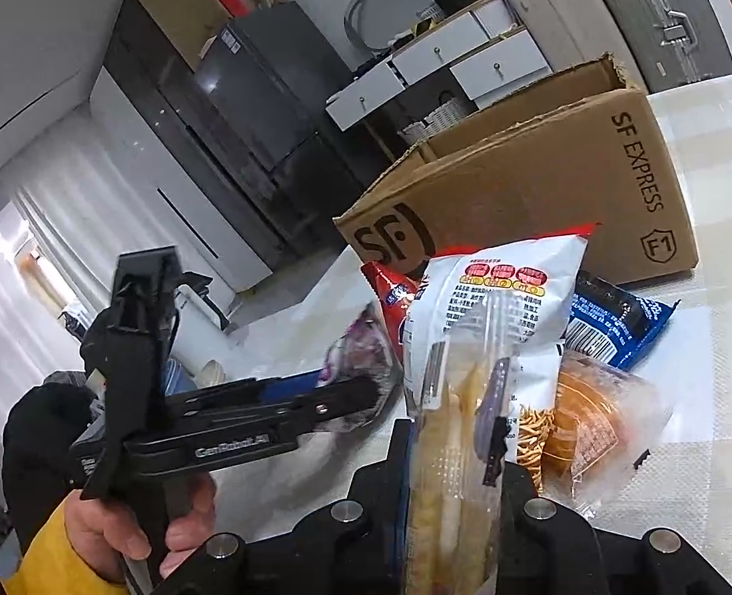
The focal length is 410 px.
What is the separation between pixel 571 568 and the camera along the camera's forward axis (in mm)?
53

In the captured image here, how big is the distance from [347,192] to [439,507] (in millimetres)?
2490

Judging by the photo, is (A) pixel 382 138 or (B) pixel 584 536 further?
(A) pixel 382 138

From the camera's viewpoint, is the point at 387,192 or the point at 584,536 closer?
the point at 584,536

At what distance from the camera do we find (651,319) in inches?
6.01

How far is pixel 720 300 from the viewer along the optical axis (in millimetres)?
144

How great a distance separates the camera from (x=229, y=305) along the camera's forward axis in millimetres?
3933

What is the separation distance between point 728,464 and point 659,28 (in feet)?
5.51

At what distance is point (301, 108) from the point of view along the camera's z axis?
219.9cm

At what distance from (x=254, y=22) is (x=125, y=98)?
1.63 meters

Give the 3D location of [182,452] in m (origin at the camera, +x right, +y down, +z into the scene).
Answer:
(-0.084, 0.065, 0.160)

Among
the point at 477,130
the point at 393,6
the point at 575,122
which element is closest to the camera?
the point at 575,122

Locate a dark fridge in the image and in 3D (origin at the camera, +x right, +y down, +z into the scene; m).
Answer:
(260, 91), at (-0.683, -1.247, 2.217)

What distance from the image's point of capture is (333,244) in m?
2.91

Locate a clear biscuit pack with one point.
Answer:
[453, 470]

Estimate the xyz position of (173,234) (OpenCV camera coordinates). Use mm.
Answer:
(-1883, -626, 3630)

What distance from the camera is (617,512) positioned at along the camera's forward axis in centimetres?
11.5

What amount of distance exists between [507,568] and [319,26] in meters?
3.01

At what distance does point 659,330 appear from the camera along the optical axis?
0.495 ft
